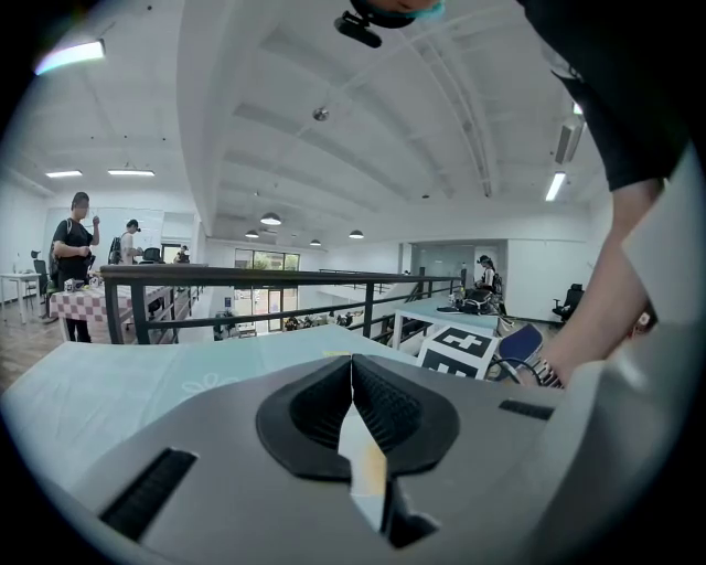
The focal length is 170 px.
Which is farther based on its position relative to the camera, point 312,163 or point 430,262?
point 430,262

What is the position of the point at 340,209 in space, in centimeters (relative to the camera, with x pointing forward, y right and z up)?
(613.3, -38.5, 259.9)

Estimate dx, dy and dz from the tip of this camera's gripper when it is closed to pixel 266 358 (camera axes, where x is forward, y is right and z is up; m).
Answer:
(0.345, -0.270, -0.203)

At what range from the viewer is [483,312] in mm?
1052

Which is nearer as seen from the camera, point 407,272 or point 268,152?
point 268,152

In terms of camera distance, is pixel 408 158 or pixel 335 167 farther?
pixel 335 167

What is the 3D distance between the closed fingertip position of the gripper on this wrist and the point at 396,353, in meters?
0.519

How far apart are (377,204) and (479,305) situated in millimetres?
5644

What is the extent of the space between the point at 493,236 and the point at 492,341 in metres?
5.389

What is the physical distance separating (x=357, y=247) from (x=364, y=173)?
2.862m

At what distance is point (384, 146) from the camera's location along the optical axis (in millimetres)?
2973

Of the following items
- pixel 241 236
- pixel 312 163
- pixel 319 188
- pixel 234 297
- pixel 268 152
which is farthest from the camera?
pixel 234 297

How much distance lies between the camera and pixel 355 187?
4728 mm

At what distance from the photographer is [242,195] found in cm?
460.2

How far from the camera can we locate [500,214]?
3523mm

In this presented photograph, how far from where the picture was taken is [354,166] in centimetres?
357.4

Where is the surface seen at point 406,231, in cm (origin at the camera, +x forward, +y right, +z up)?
(536.1, 190.7, 153.4)

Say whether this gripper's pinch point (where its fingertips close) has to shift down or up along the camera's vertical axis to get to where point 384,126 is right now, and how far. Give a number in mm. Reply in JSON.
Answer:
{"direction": "up", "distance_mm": 2574}

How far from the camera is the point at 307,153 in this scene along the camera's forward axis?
3.203 m

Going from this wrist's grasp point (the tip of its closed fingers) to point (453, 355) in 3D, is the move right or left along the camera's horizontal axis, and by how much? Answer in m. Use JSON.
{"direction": "right", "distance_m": 0.085}

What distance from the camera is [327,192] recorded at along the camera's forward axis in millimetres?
4739

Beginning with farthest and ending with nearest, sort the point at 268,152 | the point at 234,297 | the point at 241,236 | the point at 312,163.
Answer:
1. the point at 234,297
2. the point at 241,236
3. the point at 312,163
4. the point at 268,152

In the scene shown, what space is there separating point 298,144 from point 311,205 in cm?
284.1

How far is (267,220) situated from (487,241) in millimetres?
6056

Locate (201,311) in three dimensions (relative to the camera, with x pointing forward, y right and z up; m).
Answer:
(2.732, -3.106, -0.743)

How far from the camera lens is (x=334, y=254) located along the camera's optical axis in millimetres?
6530

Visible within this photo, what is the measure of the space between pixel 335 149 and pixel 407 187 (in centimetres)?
256.0
